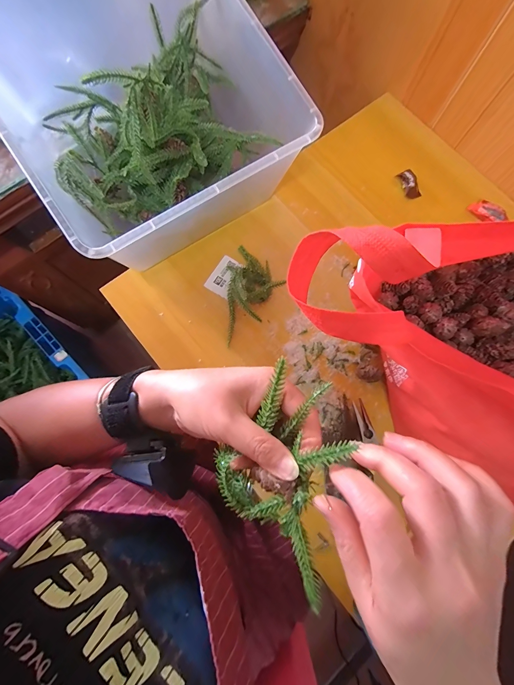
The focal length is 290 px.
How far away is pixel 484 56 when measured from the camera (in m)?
0.39

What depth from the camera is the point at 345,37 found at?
0.52m

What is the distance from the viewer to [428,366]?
0.935 feet

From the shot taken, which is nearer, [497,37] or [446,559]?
[446,559]

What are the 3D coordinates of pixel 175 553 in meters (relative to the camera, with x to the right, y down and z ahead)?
(-0.061, 0.158, 0.215)

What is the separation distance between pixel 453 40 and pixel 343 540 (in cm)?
63.5

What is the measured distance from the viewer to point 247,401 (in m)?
0.20

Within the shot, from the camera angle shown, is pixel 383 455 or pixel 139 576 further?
pixel 139 576

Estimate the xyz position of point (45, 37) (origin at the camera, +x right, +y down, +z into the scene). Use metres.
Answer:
(-0.263, -0.380, 0.359)

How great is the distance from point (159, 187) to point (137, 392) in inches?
11.27

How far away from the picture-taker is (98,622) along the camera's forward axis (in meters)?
0.17

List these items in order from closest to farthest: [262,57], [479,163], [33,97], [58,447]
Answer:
[58,447]
[262,57]
[33,97]
[479,163]

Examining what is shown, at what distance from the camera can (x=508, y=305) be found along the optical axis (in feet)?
1.10

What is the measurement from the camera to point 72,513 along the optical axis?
0.19 meters

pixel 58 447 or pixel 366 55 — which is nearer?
pixel 58 447

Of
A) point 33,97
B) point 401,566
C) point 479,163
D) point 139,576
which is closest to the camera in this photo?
point 401,566

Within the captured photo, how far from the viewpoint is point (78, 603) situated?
168 mm

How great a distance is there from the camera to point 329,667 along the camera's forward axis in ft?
2.06

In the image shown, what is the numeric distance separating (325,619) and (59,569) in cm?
75.3

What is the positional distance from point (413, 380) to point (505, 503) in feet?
0.52

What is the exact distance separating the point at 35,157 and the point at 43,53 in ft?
0.41

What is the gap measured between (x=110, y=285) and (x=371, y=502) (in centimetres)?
41.1

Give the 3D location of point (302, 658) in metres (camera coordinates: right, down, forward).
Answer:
(0.060, 0.419, 0.382)
